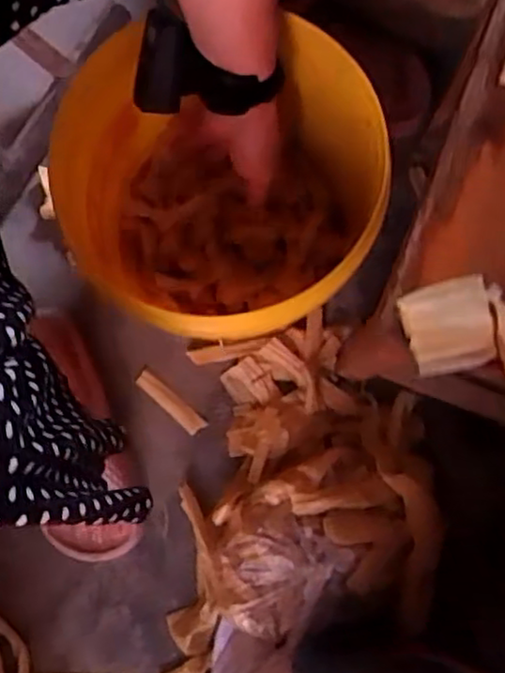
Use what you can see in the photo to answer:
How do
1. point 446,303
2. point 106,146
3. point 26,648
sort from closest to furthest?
point 446,303 → point 106,146 → point 26,648

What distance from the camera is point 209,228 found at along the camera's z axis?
674 mm

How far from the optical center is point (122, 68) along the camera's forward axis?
0.548 meters

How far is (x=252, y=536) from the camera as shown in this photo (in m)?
0.621

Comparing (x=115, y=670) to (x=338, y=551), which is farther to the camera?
(x=115, y=670)

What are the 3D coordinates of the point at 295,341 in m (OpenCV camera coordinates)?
(0.044, 0.005, 0.705)

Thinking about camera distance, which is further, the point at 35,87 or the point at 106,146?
the point at 35,87

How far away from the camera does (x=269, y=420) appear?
683mm

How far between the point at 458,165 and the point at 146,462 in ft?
1.631

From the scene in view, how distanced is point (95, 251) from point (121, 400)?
19.4cm

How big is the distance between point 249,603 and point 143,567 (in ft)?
0.407

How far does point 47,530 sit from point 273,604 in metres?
0.230

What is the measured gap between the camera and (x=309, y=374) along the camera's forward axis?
0.694 m

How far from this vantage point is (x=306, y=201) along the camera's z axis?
0.651 meters

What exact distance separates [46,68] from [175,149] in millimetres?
206

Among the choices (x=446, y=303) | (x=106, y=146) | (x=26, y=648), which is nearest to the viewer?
(x=446, y=303)

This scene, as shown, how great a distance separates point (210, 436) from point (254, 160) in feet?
0.969

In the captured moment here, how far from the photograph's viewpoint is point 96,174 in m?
0.596

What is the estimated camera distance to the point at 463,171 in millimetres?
296

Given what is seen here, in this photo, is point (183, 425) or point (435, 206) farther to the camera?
point (183, 425)

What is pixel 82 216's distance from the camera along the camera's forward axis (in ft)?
1.836

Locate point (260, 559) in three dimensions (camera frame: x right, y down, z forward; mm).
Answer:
(7, 203, 623)

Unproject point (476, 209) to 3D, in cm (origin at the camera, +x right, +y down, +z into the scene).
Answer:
(9.7, -5.5, 29.3)
